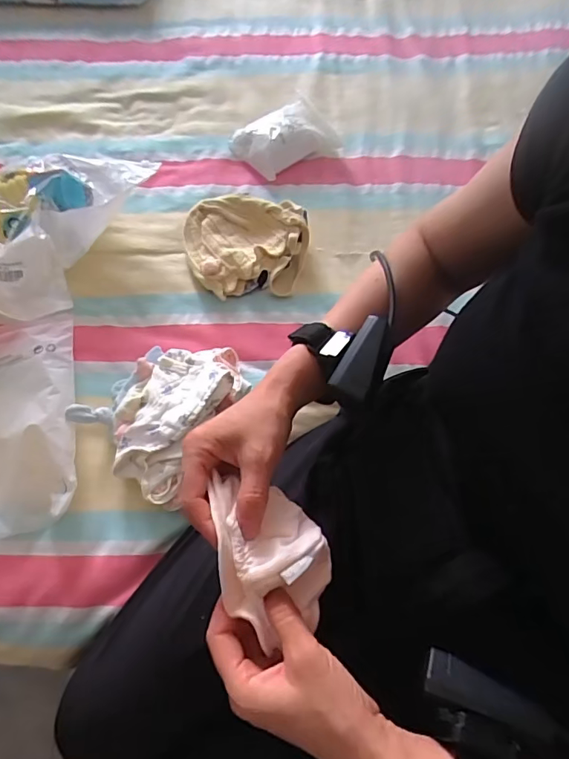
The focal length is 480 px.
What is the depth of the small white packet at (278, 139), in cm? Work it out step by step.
Opposite edges: (240, 161), (327, 123)
True span ≈ 14.3 cm
Span in the image = √((327 - 240)² + (161 - 123)²) = 95 px
Depth = focal length × true span / span in the image = 480 × 14.3 / 95 = 72.3 cm
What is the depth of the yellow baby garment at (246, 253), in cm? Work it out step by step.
Opposite edges: (183, 243), (309, 243)
True span ≈ 16.9 cm
Span in the image = 309 - 183 = 126 px
Depth = focal length × true span / span in the image = 480 × 16.9 / 126 = 64.4 cm
